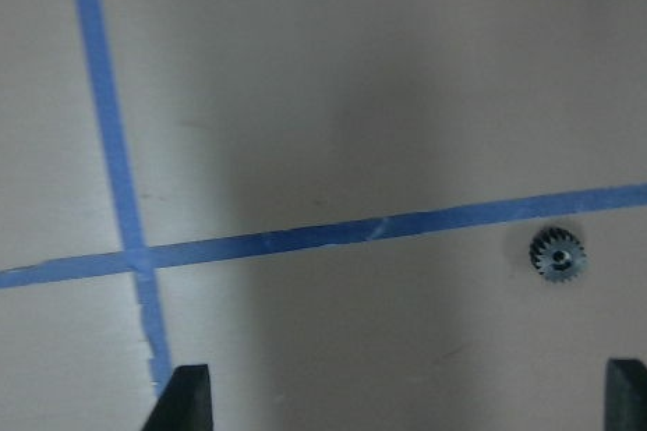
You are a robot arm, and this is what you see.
In the gripper's forward direction, the gap from the tips to the small dark toothed metal gear measures 4.7 inches.
The side offset from the fingertips to the small dark toothed metal gear works out to 2.9 inches to the right.
